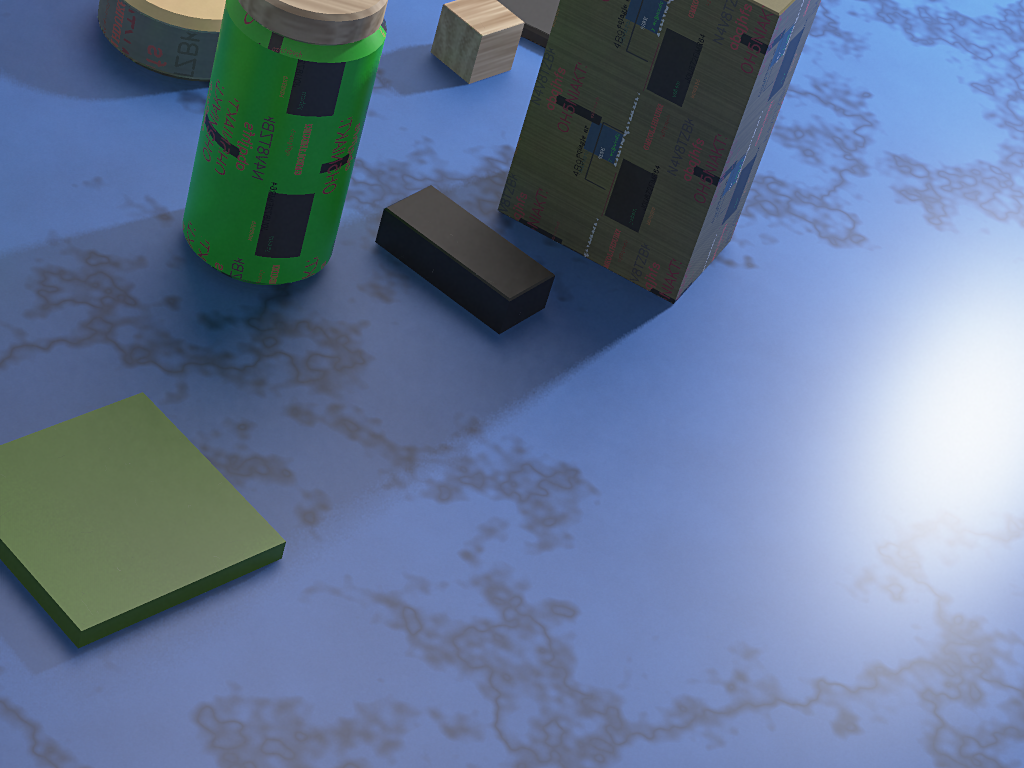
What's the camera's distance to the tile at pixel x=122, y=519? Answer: Estimated at 93.1 cm.
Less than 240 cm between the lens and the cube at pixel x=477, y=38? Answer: yes
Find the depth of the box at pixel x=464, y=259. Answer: 108.2 cm, roughly.
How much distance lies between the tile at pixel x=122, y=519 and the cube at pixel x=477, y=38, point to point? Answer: 37.3 cm
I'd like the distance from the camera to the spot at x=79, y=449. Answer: 95.4 cm, roughly.
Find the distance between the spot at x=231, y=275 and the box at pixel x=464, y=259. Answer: roughly 10.1 cm
